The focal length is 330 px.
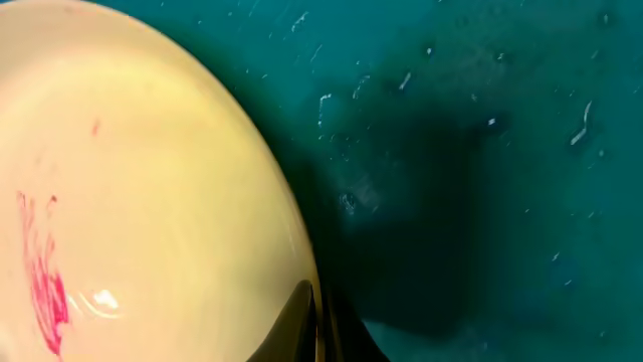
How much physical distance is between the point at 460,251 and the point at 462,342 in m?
0.026

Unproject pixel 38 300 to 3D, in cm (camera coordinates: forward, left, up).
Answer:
(13.8, 12.0, -5.1)

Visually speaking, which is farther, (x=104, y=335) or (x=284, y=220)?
(x=104, y=335)

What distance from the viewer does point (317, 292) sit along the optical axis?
0.318 feet

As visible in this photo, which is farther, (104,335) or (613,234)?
(104,335)

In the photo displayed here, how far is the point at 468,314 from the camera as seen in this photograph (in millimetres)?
90

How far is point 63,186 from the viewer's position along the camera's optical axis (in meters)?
0.127

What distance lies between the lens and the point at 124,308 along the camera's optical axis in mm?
126

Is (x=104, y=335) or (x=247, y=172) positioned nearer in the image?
(x=247, y=172)

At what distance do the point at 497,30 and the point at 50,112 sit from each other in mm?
153

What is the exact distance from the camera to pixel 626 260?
0.078 metres

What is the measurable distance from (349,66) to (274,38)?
25mm

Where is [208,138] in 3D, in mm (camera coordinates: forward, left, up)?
(103, 35, 13)

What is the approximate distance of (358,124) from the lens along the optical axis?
9.3 cm

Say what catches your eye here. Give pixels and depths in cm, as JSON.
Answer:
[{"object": "plate", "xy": [151, 181], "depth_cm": 11.3}]

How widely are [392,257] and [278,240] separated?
3.4cm

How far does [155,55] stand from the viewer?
106mm

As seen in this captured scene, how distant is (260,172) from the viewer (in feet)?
0.327
